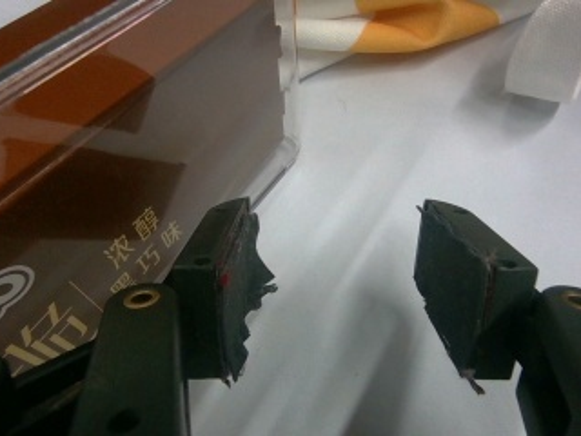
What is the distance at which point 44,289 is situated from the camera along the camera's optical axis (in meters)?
0.078

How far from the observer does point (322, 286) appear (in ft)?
0.397

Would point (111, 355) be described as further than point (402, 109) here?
No

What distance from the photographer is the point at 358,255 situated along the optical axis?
12.7cm

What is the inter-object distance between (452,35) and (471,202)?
8.1 cm

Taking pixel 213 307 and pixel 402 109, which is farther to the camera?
pixel 402 109

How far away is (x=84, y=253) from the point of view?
0.084 metres

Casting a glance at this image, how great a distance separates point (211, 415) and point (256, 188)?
0.071 metres

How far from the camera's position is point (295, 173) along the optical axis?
14.7 centimetres

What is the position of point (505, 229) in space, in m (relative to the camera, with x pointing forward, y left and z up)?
(0.130, -0.072, -0.004)

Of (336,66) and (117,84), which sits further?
(336,66)

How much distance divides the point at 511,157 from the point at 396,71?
64mm

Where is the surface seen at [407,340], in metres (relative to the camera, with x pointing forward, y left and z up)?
(0.110, -0.033, -0.035)

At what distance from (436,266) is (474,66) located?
13.4cm

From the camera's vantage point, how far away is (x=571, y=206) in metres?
0.134

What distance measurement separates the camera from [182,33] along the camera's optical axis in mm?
85

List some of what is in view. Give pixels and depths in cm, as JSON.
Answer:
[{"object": "brown box", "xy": [51, 171], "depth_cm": 7.1}]

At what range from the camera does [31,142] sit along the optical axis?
0.069 meters
